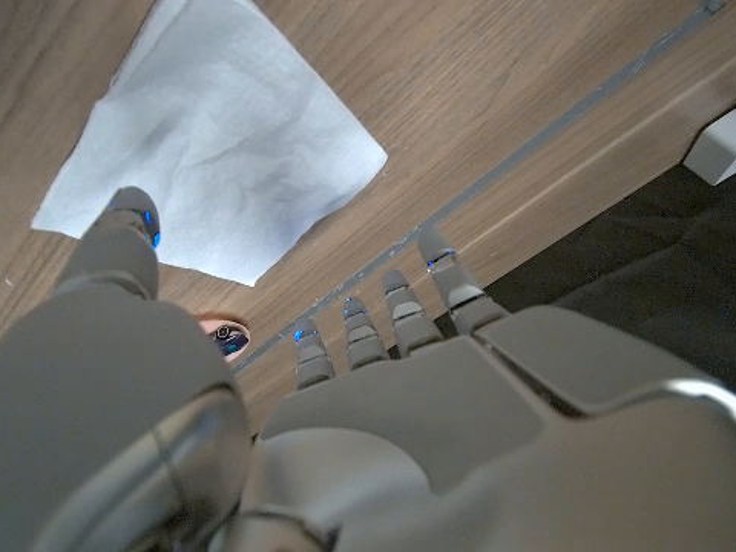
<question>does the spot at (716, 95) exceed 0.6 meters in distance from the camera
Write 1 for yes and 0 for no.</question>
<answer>0</answer>
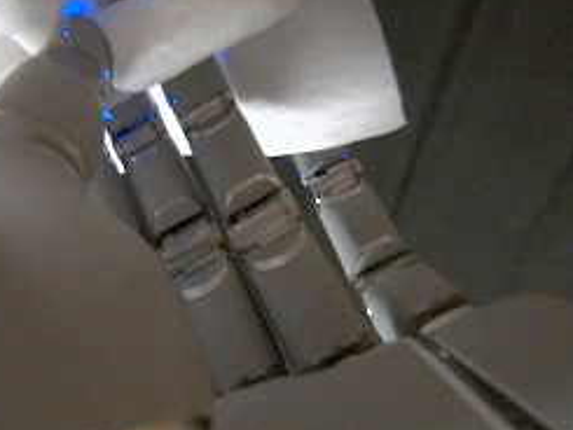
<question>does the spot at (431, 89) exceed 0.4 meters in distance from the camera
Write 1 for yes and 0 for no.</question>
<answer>1</answer>
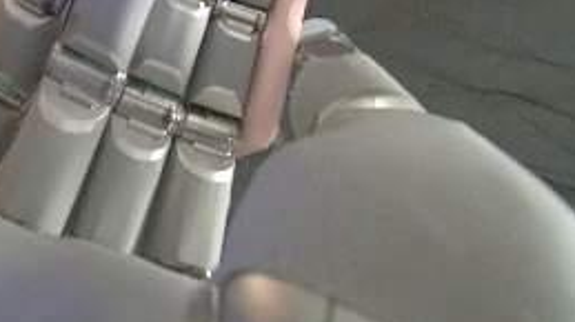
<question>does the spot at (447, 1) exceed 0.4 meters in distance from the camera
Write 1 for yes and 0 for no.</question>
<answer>1</answer>
